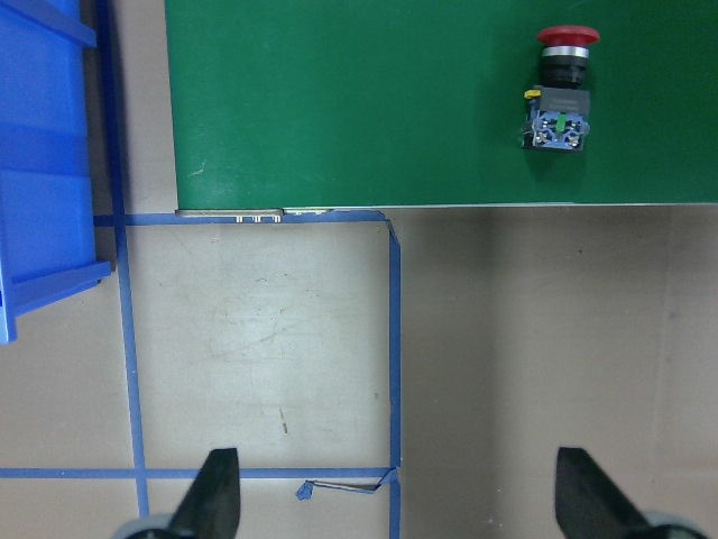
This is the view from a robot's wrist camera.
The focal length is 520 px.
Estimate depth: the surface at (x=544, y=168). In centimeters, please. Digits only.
37.4

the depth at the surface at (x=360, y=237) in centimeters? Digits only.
45.5

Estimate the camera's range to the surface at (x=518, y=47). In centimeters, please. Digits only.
36.5

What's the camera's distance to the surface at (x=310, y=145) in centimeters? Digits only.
37.4

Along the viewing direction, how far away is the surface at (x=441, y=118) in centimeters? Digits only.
37.1

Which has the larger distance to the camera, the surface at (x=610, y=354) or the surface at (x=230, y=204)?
surface at (x=610, y=354)

